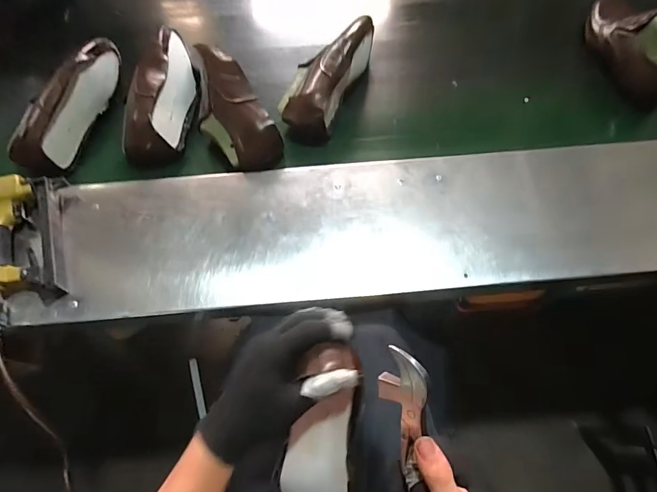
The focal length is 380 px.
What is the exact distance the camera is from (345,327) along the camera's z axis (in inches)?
13.88

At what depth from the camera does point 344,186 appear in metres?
0.58

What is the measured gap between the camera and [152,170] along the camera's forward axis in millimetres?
652

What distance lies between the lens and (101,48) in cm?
69.1

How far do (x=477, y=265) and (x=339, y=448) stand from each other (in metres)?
0.30

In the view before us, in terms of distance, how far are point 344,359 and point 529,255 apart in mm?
341

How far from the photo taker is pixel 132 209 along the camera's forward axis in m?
0.56

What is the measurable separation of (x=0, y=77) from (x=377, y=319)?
0.98m

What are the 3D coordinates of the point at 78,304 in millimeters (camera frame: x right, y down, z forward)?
(-335, 79, 500)

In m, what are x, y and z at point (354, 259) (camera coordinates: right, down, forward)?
(0.036, 0.020, 0.525)

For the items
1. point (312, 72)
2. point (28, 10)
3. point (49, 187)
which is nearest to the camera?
point (49, 187)

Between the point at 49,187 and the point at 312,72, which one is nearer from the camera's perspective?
the point at 49,187

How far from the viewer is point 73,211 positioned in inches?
22.24

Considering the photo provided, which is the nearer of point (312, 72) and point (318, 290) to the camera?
point (318, 290)

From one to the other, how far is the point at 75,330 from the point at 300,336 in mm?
1094

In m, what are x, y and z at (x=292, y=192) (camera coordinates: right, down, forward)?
(-0.055, -0.079, 0.575)

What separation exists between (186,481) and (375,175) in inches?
18.12

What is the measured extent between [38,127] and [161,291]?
34.8 centimetres

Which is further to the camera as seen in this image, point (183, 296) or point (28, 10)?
point (28, 10)

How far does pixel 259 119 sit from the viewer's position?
0.59 metres

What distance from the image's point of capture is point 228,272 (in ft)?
1.70

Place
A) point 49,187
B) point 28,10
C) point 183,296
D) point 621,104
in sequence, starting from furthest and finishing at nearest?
point 28,10
point 621,104
point 49,187
point 183,296

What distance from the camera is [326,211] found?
559 mm
